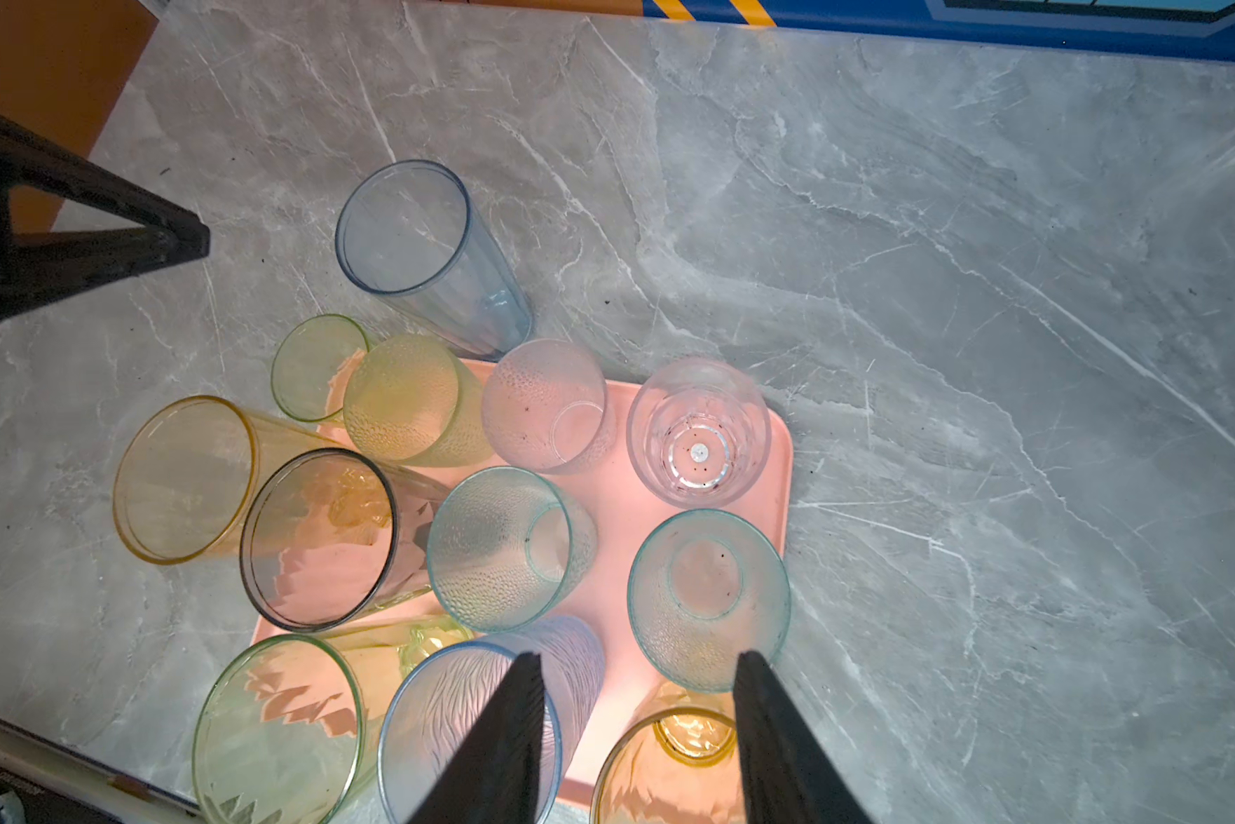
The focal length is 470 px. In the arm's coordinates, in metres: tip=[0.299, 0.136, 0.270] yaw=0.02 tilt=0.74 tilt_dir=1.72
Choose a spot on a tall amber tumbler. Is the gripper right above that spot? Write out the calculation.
Tall amber tumbler: at (197, 463)
Spot straight below the gripper: (685, 604)
Offset right in the image ≈ -0.267 m
Offset up in the image ≈ 0.065 m
Image right, in the arm's axes = (cos(yaw), sin(yaw)) = (cos(0.02), sin(0.02)) = (1.000, 0.020)
Image up, in the arm's axes = (-sin(yaw), cos(yaw)) = (-0.020, 1.000)
Move = offset right × image right + offset up × image up = -0.267 × (1.000, 0.020) + 0.065 × (-0.020, 1.000) = (-0.268, 0.060) m
Target = tip + move = (0.299, 0.136) + (-0.268, 0.060) = (0.031, 0.196) m
Length of the move = √((-0.268)² + 0.060²) = 0.275 m
Lined up (within 0.02 m)? 0.275 ≥ 0.02, so no
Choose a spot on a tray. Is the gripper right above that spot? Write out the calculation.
Tray: at (608, 489)
Spot straight below the gripper: (685, 604)
Offset right in the image ≈ -0.063 m
Offset up in the image ≈ 0.066 m
Image right, in the arm's axes = (cos(yaw), sin(yaw)) = (cos(0.02), sin(0.02)) = (1.000, 0.020)
Image up, in the arm's axes = (-sin(yaw), cos(yaw)) = (-0.020, 1.000)
Move = offset right × image right + offset up × image up = -0.063 × (1.000, 0.020) + 0.066 × (-0.020, 1.000) = (-0.064, 0.065) m
Target = tip + move = (0.299, 0.136) + (-0.064, 0.065) = (0.235, 0.201) m
Length of the move = √((-0.064)² + 0.065²) = 0.091 m
Lined up (within 0.02 m)? 0.091 ≥ 0.02, so no
